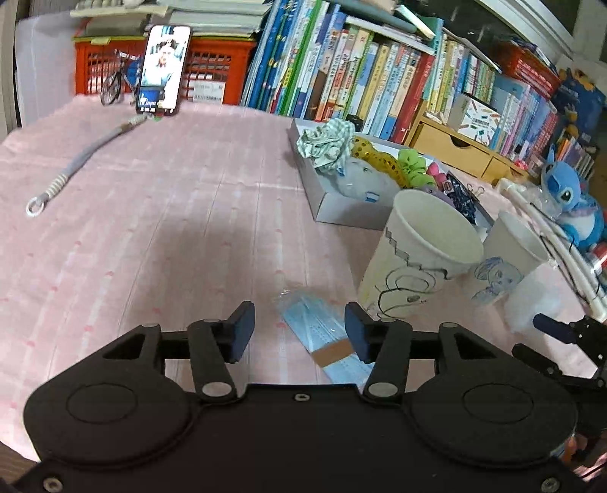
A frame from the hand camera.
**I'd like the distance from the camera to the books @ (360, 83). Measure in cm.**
~54.6 centimetres.

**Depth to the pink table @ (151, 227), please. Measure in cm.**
~22.4 centimetres.

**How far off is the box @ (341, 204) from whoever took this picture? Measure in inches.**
~10.9 inches.

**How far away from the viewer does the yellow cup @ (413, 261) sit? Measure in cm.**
~17.2 centimetres.

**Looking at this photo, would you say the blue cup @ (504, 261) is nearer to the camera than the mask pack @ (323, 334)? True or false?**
False.

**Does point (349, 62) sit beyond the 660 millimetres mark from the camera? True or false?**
False.

